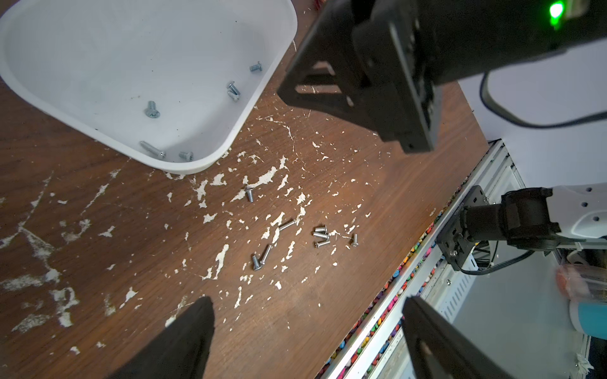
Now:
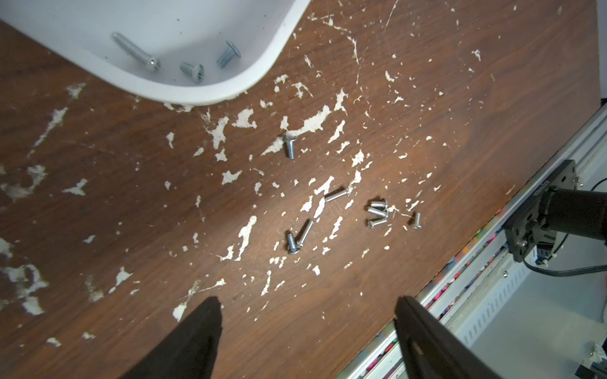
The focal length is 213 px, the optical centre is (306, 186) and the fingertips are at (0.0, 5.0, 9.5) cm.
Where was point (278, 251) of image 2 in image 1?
[246, 270]
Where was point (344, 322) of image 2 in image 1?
[308, 332]
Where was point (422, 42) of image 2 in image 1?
[335, 122]
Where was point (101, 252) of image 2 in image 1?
[117, 276]
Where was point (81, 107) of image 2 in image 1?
[116, 182]
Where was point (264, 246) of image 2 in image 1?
[235, 267]
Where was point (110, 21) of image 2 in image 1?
[139, 135]
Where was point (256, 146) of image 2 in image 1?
[226, 196]
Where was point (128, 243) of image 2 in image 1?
[136, 269]
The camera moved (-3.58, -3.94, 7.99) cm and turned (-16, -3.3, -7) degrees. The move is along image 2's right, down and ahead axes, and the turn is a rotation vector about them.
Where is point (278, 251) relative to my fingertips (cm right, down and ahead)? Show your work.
Match in image 1: (246, 270)
Lens distortion: small
Without the rotation = (246, 270) rotated by (16, 3.3, 7) degrees = (257, 200)
Parallax in y = 200 − 251 = -51 px
Pixels from centre = 200 − 186 = 14 px
Depth = (focal length × move down − pixels from centre × move ahead) / parallax = (213 × (-3.94) − 14 × 7.99) / (-51) = (-839.22 − 111.86) / (-51) = -951.08 / (-51) = 18.6 cm
Right of the camera ≈ -2.4 cm
Down from the camera ≈ 5.3 cm
Offset = (right, down, depth) − fingertips = (-2.4, 5.3, 18.6) − (0.0, 5.0, 9.5) = (-2.4, 0.3, 9.1) cm
Would the fingertips close on that exact spot? no
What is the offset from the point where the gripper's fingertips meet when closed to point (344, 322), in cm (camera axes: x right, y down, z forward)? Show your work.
Match in image 1: (308, 332)
Lens distortion: small
Without the rotation = (308, 332) rotated by (16, 3.3, 7) degrees = (307, 257)
Parallax in y = 257 − 322 = -65 px
Pixels from centre = 257 − 186 = 71 px
Depth = (focal length × move down − pixels from centre × move ahead) / parallax = (213 × (-3.94) − 71 × 7.99) / (-65) = (-839.22 − 567.29) / (-65) = -1406.51 / (-65) = 21.6 cm
Right of the camera ≈ 3.9 cm
Down from the camera ≈ 12.9 cm
Offset = (right, down, depth) − fingertips = (3.9, 12.9, 21.6) − (0.0, 5.0, 9.5) = (3.9, 7.9, 12.1) cm
Would the fingertips close on that exact spot? no
